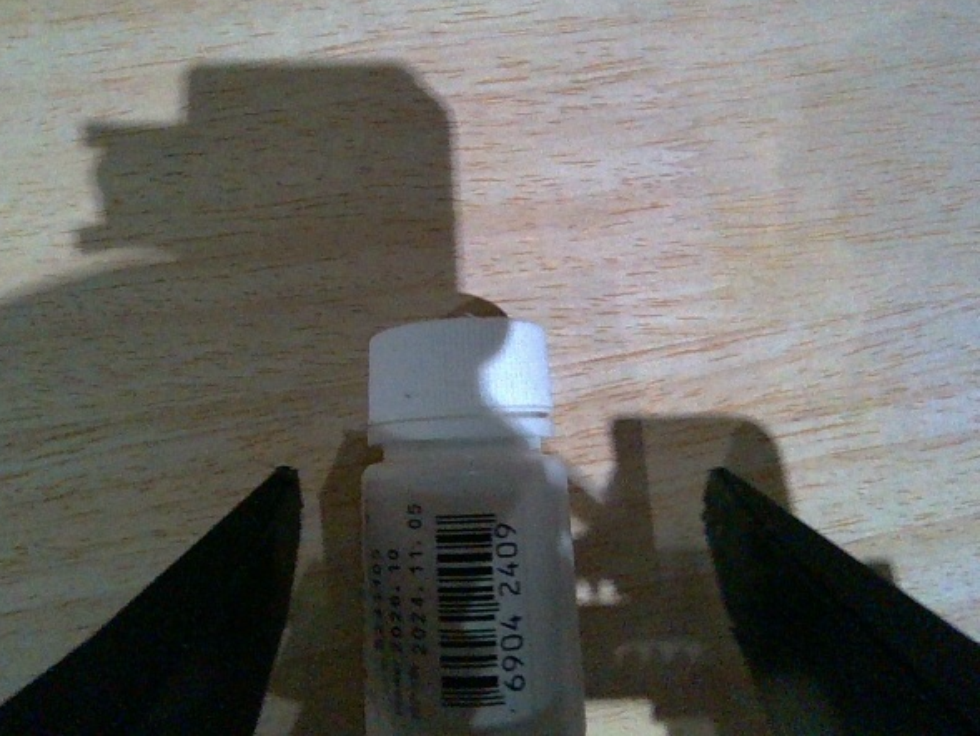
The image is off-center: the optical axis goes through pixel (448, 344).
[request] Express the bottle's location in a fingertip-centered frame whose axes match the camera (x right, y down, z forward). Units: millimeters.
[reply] (-6, 8, -19)
